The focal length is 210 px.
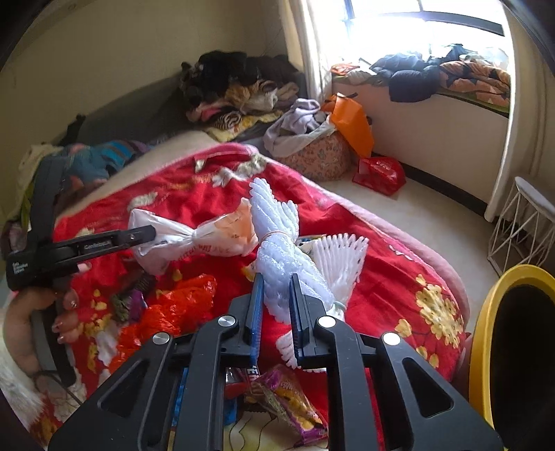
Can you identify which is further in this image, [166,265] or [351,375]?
[166,265]

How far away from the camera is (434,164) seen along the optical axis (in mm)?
1049

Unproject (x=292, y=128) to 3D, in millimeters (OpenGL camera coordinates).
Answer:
(111, 646, -1279)

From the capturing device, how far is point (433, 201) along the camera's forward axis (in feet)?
3.424

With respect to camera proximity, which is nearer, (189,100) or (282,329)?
(282,329)

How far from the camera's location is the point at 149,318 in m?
0.141

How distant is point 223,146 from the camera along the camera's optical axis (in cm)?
62.4

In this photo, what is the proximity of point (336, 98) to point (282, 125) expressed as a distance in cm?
41.5

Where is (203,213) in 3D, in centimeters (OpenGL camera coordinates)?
(-11.5, 2.3, -32.6)

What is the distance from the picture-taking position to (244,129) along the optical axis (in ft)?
4.951

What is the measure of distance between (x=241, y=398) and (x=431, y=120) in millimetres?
1465

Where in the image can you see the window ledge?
[466, 98]

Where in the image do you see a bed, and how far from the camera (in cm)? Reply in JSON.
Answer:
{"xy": [381, 277], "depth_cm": 18.2}

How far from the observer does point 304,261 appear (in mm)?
130

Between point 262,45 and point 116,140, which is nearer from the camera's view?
point 116,140

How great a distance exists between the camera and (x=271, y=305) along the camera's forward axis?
0.398 feet

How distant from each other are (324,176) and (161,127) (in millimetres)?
1555

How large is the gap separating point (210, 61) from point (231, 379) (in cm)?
188.9

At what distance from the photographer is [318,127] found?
48.28 inches
